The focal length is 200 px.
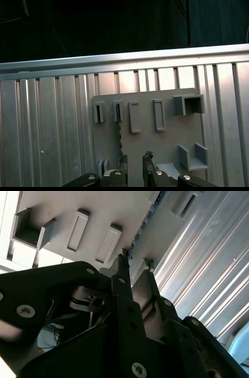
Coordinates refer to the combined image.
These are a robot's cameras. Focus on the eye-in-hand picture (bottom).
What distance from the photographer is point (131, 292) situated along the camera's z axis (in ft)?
0.379

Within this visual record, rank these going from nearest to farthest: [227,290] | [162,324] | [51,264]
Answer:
[162,324], [51,264], [227,290]

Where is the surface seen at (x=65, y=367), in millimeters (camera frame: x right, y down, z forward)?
(-19, 26, 63)

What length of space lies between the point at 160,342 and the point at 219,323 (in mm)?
324

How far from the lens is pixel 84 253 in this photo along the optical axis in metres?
0.296

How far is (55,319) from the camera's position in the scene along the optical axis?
0.100 meters

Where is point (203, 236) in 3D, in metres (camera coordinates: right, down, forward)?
(0.113, -0.068, 0.292)

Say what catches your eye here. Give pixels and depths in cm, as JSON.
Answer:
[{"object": "ram", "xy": [148, 214], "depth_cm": 26.6}]

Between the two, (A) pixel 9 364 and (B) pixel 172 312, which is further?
(B) pixel 172 312

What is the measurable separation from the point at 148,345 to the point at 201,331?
53 millimetres

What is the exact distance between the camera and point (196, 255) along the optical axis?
0.306m

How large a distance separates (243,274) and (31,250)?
1.095 feet

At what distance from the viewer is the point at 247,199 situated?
0.267m

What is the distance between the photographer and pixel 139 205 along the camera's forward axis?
0.263 metres

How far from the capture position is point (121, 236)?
0.284 meters

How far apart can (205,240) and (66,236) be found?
201mm

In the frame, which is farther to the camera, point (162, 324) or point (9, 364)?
point (162, 324)

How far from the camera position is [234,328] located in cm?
38.1
